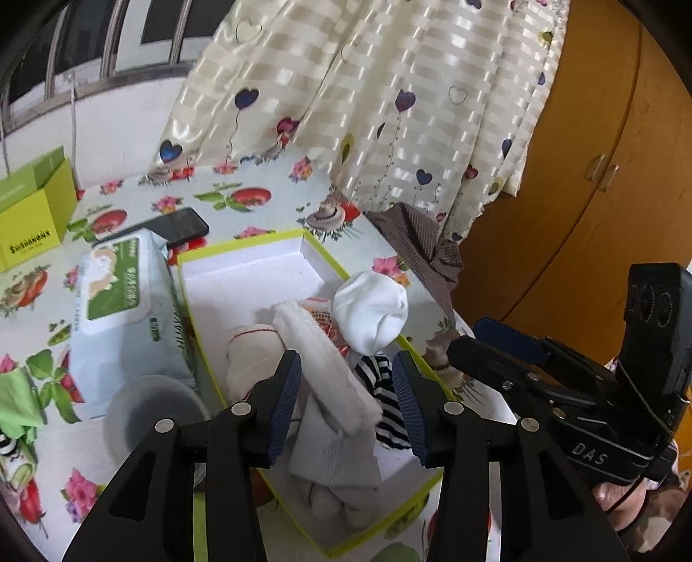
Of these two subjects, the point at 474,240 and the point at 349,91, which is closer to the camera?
the point at 349,91

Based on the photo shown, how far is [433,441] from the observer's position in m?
0.067

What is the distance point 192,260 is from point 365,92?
0.483 metres

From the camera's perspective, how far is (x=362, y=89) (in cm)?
44.9

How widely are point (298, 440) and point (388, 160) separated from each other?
2.289ft

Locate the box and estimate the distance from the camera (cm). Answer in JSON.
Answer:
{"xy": [241, 253], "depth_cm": 27.2}

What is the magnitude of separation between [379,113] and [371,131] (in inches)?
1.71

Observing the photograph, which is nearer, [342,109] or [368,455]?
[368,455]

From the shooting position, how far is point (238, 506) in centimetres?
4.1

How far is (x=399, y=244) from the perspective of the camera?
598 millimetres

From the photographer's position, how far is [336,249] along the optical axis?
1.132ft

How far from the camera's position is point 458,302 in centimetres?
101.3

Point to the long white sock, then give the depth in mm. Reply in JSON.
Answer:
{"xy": [321, 368], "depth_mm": 156}

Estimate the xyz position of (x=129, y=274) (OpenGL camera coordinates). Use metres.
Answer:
(-0.163, 0.012, -0.153)

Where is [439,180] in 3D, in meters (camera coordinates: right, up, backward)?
(0.273, 0.316, -0.682)

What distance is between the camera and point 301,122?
1.458 ft

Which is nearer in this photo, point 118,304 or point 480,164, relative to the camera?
point 118,304

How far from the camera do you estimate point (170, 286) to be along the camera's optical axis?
0.192m

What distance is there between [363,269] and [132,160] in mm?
481
